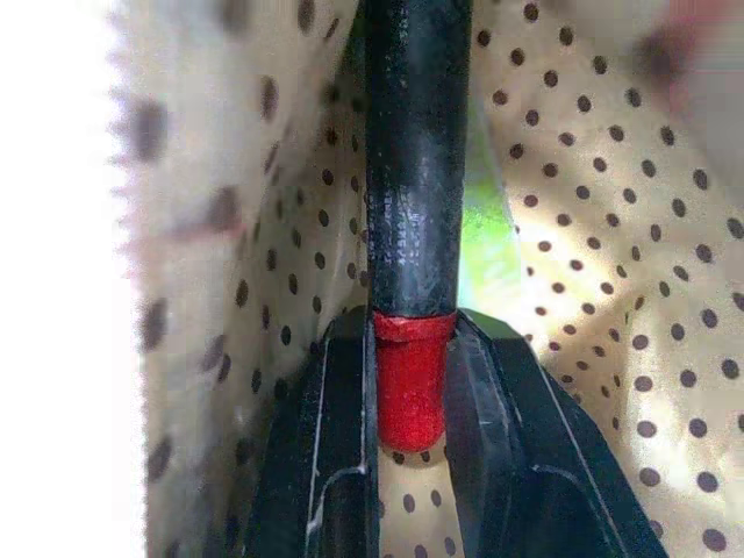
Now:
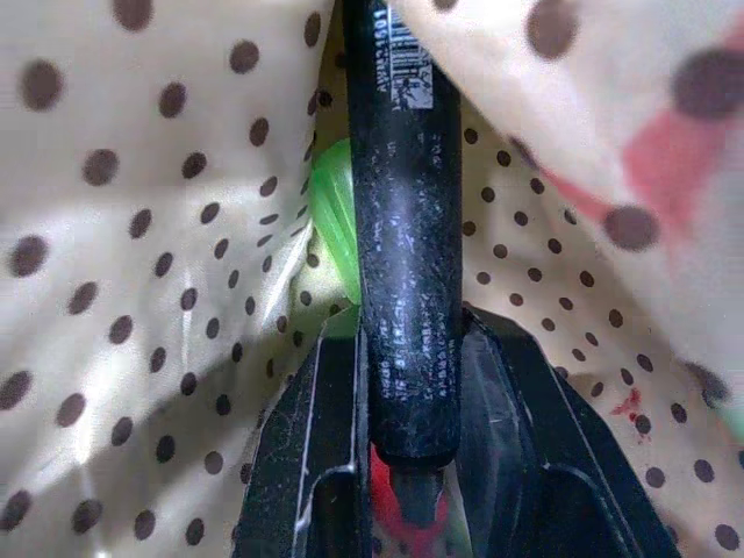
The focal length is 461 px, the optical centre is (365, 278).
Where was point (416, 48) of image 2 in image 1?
out of view
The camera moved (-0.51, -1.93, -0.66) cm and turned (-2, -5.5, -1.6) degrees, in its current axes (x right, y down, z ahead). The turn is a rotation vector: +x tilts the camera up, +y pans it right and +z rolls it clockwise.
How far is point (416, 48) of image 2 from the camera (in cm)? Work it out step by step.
Same point in image 1: out of view, so can't triangulate
Depth ≈ 7.2 cm
